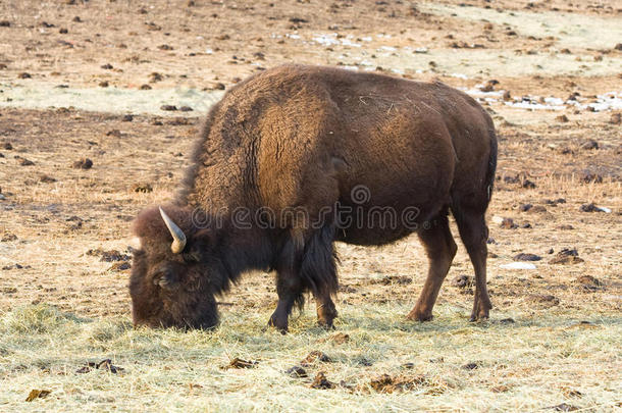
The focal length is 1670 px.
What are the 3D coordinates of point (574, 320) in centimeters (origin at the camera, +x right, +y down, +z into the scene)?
(243, 105, 1537)

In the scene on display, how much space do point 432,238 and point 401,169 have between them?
184 cm

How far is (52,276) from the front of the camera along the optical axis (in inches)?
725

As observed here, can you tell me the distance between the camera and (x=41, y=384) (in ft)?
33.3

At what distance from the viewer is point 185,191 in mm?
14719

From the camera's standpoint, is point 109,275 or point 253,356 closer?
point 253,356

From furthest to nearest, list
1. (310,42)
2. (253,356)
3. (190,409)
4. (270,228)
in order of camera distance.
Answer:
(310,42), (270,228), (253,356), (190,409)

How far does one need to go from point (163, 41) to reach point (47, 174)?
25.3 m

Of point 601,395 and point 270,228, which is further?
point 270,228

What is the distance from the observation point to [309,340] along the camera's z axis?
525 inches

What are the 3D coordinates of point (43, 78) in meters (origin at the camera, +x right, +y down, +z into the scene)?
(-6.83, -3.28, 42.53)

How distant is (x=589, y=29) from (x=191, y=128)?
37035 mm

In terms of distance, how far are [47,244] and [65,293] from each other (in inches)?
156

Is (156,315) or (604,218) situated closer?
(156,315)

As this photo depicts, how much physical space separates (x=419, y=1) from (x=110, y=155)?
44209 mm

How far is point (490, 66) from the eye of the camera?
53750mm

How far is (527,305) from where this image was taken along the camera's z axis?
16969 mm

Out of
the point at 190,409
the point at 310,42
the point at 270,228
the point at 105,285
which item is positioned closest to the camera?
the point at 190,409

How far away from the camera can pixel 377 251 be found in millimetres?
21953

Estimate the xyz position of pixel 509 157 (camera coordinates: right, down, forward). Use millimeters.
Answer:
(4065, -1003, 34187)

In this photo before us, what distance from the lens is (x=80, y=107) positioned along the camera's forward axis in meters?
37.9

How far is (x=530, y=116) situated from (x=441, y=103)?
25.6 m

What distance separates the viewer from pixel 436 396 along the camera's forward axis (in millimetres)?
9812
